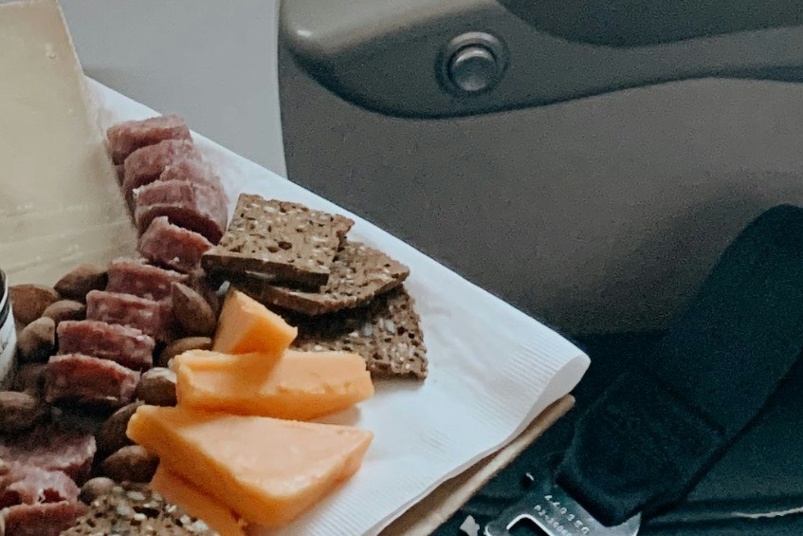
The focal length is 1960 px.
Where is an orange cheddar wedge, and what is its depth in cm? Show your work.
Location: (253, 457)
Endpoints: (132, 438), (350, 474)
Size in pixels = sqrt((350 - 132)^2 + (474 - 438)^2) = 221 px
Real size: about 5.3 cm
Distance from the camera = focal length * real size / size in pixels = 1960 * 5.3 / 221 = 47.0 cm
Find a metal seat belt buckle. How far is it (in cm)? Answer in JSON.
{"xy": [554, 531], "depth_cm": 64.5}
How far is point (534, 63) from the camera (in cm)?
72.2
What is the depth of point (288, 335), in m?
0.495
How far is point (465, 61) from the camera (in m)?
0.713
